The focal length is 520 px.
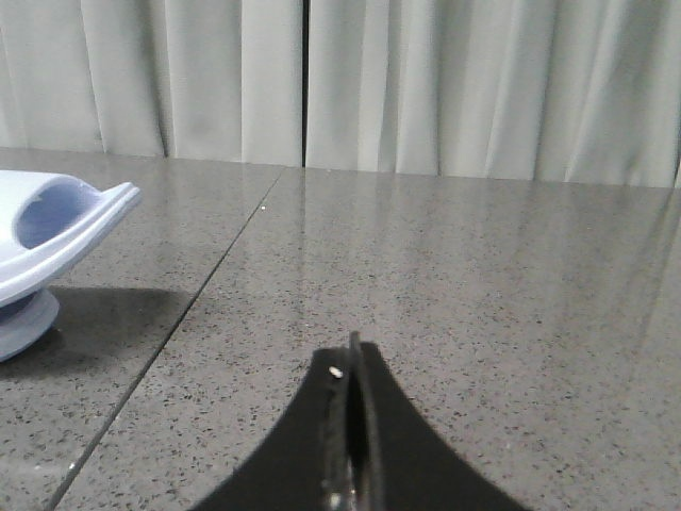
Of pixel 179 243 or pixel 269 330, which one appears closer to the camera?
pixel 269 330

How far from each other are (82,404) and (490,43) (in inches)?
24.54

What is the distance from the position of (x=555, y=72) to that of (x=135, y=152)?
0.590 metres

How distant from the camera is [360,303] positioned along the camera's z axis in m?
0.368

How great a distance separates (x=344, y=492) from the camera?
0.309 feet

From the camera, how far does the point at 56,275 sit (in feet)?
0.850

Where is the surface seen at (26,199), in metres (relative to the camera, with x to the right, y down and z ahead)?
(-0.163, -0.023, 0.277)

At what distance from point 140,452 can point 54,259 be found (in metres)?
0.102

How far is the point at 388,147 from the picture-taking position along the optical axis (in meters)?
0.736

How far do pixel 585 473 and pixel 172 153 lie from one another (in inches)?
26.79

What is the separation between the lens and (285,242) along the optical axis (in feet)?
1.555

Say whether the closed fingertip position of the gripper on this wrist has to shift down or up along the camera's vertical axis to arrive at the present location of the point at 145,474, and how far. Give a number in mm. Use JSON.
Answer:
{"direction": "down", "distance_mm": 64}

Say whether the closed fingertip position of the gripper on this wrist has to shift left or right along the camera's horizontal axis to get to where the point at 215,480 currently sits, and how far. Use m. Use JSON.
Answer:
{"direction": "left", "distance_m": 0.053}

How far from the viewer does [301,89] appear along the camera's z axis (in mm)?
720

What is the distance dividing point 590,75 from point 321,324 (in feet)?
1.797

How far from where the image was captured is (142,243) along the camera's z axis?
0.454 metres

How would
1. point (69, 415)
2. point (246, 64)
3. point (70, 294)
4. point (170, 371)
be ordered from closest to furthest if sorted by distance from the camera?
1. point (69, 415)
2. point (170, 371)
3. point (70, 294)
4. point (246, 64)

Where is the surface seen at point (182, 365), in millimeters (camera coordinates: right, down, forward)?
(-86, 68, 291)

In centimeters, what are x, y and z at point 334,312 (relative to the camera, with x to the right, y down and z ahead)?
(-0.2, 4.7, 35.5)

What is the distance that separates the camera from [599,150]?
71.9 centimetres

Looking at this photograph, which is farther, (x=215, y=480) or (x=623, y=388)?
(x=623, y=388)

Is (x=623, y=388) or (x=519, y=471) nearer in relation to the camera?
(x=519, y=471)

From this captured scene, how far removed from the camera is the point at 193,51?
71.5 cm

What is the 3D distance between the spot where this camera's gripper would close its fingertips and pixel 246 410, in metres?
0.159

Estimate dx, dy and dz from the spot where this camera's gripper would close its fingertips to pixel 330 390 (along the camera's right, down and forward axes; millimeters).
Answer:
(-4, -6, -24)

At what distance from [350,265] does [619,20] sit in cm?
49.1

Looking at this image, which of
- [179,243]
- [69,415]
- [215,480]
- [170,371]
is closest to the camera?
[215,480]
